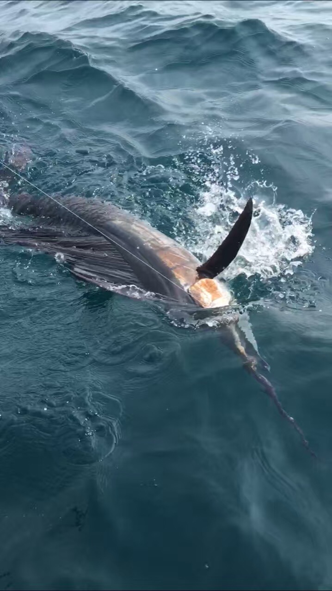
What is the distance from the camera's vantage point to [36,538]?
359 centimetres

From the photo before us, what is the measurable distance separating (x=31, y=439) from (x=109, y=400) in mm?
701

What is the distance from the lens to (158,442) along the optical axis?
13.6 feet

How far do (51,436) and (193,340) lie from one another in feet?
5.30

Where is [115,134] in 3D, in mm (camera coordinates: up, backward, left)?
(2746, -9023, 855)

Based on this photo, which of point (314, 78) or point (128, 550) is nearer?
point (128, 550)

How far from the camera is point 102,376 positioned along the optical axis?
187 inches

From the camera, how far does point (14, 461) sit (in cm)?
411

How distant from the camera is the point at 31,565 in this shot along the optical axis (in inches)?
136

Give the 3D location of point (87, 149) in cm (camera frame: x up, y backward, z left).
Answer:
(238, -859, 128)

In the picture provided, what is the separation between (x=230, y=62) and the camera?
11.2 meters

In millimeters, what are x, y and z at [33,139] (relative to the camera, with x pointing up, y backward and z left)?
(2662, -9031, 2260)

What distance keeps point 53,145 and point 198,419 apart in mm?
6094

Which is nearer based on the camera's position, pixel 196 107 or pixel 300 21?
pixel 196 107

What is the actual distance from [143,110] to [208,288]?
5623 millimetres

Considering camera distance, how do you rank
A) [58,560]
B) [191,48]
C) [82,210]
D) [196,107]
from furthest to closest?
[191,48] → [196,107] → [82,210] → [58,560]

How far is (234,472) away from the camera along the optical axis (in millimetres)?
3908

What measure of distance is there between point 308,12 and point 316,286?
11.4 m

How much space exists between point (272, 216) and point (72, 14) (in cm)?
1183

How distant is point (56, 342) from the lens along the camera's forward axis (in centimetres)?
516

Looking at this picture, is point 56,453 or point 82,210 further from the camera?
point 82,210

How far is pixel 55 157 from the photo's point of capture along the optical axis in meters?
8.45

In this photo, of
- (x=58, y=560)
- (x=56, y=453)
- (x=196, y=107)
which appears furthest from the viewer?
(x=196, y=107)
